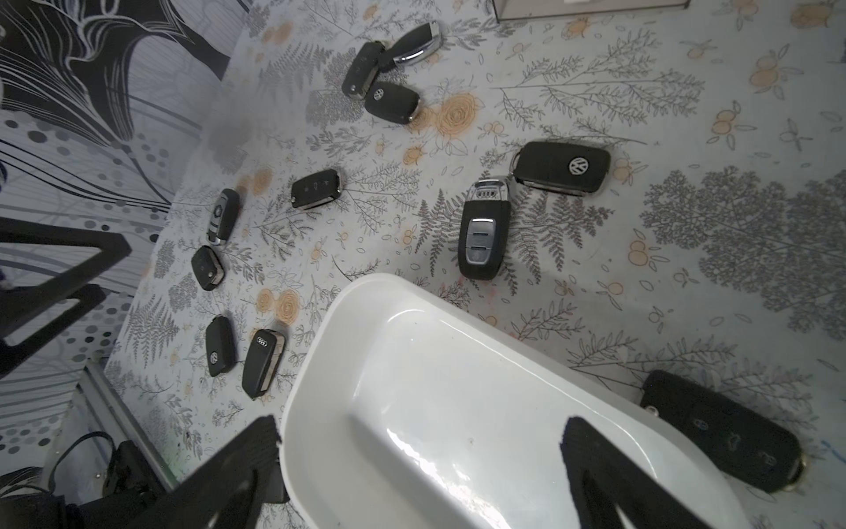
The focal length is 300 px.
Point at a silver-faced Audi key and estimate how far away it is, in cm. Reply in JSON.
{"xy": [482, 238], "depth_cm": 23.8}
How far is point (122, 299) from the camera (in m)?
0.543
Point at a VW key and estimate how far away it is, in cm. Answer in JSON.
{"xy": [562, 167], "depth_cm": 22.1}
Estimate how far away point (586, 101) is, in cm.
24.0
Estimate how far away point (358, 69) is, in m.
0.344
